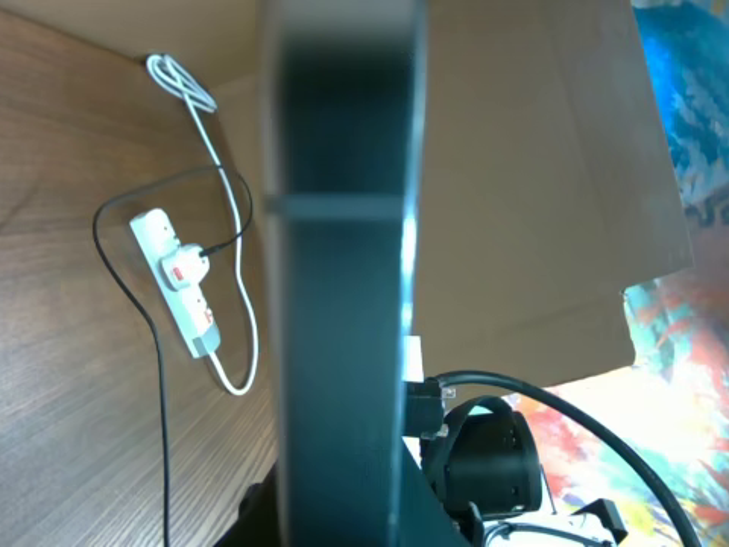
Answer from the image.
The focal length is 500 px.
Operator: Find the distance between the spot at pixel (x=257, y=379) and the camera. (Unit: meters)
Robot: roughly 0.819 meters
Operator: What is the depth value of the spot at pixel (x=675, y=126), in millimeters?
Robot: roughly 2291 millimeters
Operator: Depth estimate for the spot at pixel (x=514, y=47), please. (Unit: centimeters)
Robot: roughly 90.6 centimeters
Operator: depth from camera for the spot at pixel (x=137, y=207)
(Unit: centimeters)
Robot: roughly 63.2 centimeters
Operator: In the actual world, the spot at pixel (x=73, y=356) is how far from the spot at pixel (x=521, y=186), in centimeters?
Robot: roughly 79.2 centimeters
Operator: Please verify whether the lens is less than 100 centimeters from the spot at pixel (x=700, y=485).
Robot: nope
